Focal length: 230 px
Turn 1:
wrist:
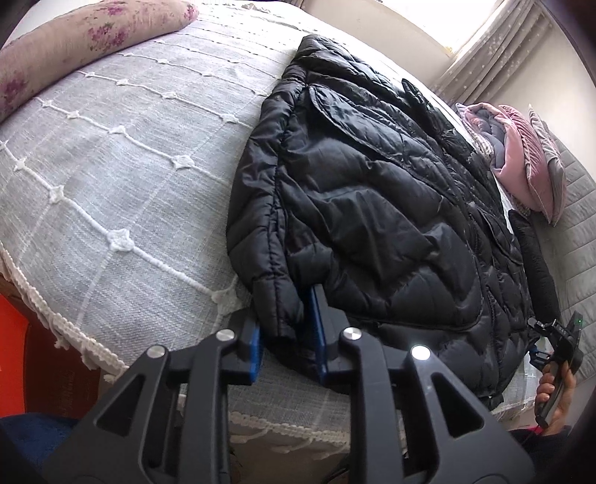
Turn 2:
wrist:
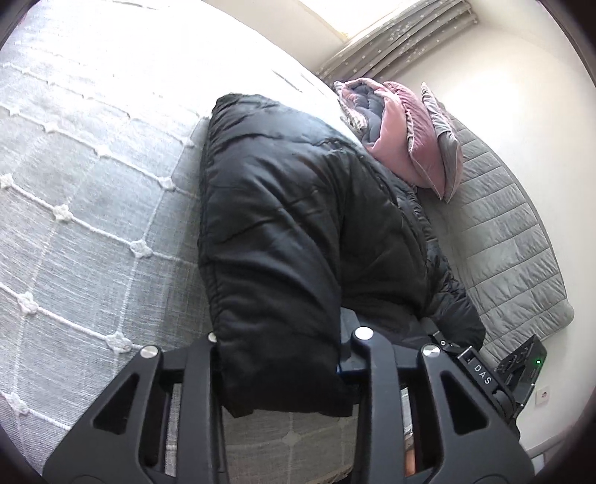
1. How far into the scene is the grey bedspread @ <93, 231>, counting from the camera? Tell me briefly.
Close to 5 inches.
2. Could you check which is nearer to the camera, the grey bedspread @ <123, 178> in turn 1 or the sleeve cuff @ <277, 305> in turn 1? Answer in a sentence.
The sleeve cuff is closer.
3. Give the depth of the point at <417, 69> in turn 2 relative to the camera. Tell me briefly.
Around 64 inches.
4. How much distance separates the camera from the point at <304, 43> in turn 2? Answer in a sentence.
The point at <304, 43> in turn 2 sits about 65 inches away.
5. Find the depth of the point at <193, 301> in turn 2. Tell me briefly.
Maybe 6 inches.
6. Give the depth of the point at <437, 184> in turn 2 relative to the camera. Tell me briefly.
Somewhere near 38 inches.
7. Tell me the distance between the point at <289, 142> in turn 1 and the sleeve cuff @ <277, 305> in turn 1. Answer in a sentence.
They're about 4 inches apart.
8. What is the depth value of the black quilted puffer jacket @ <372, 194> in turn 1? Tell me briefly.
Roughly 6 inches from the viewpoint.
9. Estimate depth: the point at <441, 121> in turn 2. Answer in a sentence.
Its depth is about 33 inches.
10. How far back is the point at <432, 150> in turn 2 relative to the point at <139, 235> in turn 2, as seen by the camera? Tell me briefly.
28 inches.
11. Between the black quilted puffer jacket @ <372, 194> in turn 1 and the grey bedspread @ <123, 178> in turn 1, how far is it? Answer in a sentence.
They're about 7 inches apart.
